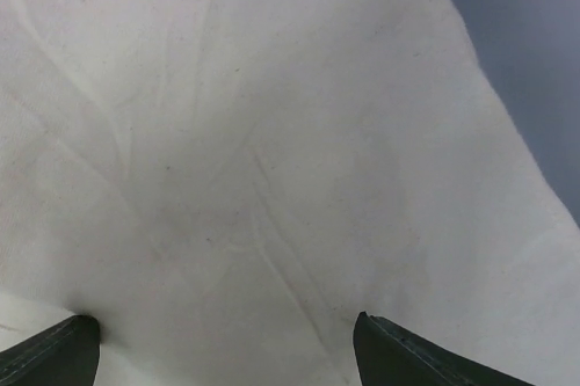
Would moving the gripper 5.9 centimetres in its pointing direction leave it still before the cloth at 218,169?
No.
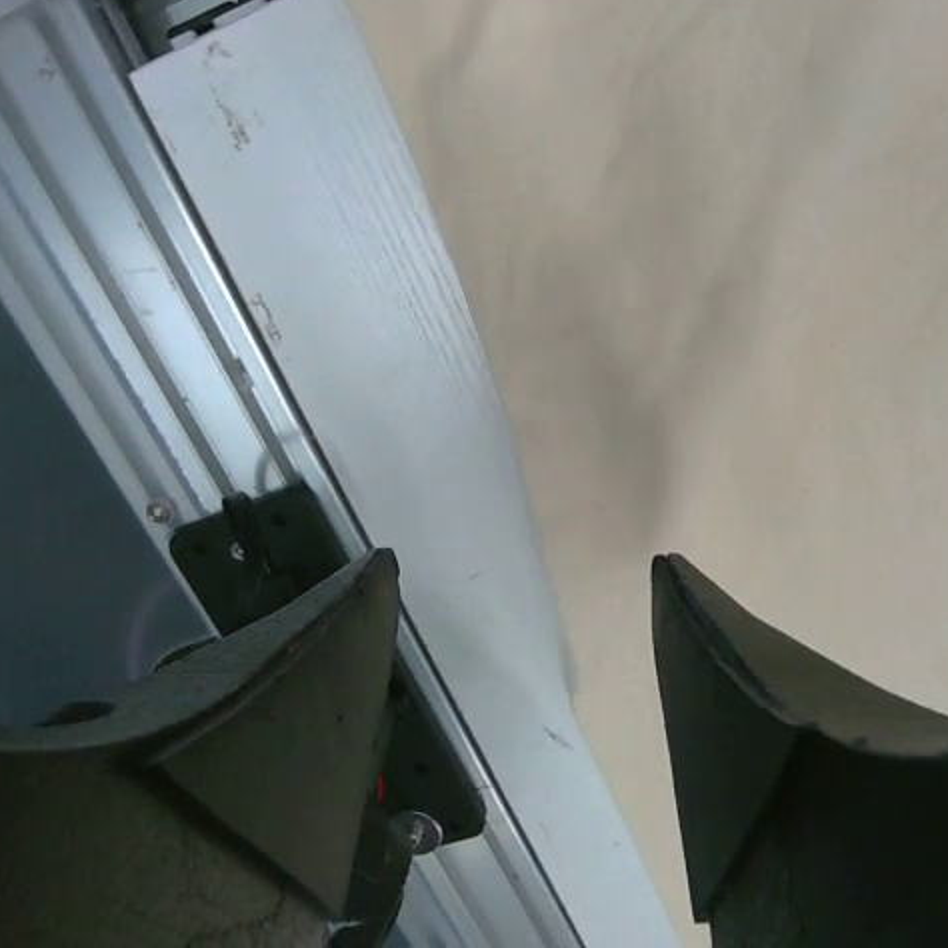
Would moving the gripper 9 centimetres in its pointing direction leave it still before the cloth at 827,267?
Yes.
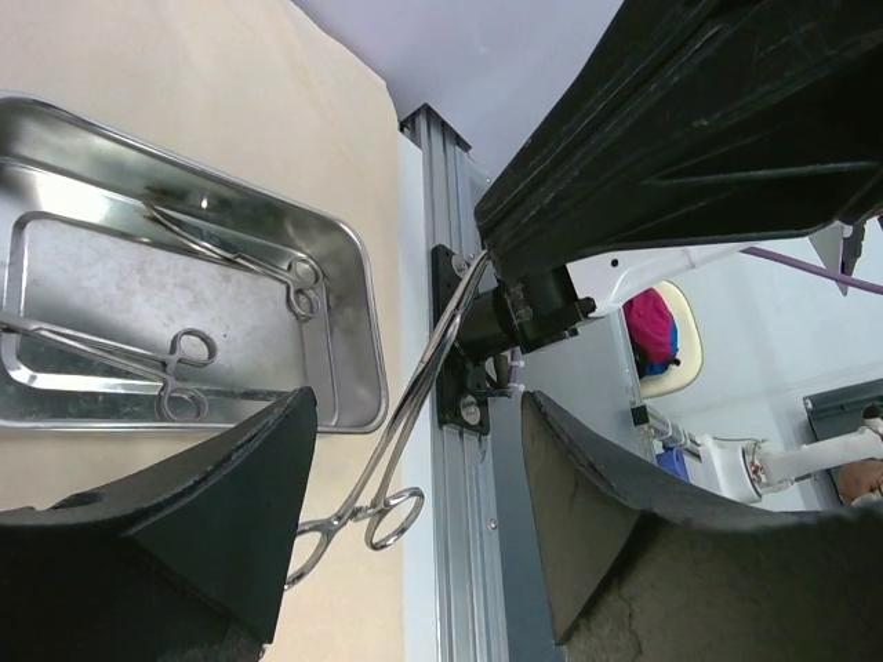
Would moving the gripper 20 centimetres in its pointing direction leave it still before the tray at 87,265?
No.
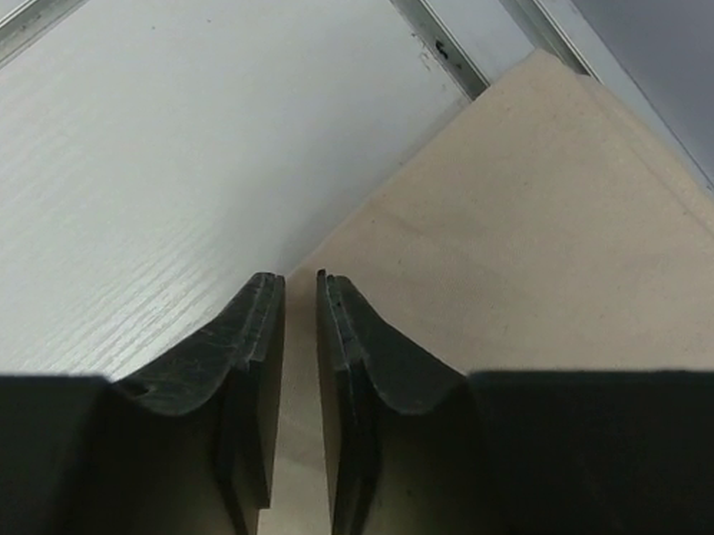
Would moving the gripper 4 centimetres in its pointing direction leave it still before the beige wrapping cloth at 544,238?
No.
